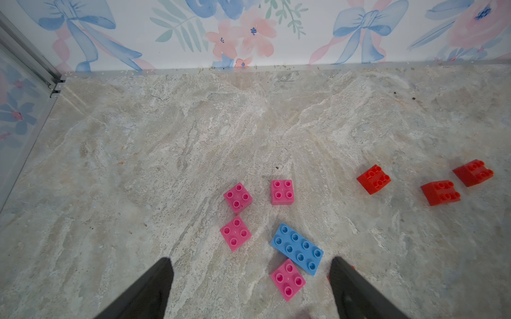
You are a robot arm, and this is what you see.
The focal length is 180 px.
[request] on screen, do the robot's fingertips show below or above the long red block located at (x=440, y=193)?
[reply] below
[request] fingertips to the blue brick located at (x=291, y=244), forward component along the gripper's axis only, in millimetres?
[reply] 103
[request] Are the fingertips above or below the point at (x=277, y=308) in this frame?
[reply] above
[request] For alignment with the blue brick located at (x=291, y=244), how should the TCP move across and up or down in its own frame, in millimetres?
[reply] right 53; down 109
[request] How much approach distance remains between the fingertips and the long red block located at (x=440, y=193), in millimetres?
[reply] 163
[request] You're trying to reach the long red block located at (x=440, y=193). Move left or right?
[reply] right
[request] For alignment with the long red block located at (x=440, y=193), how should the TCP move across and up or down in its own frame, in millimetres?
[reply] right 291; down 76
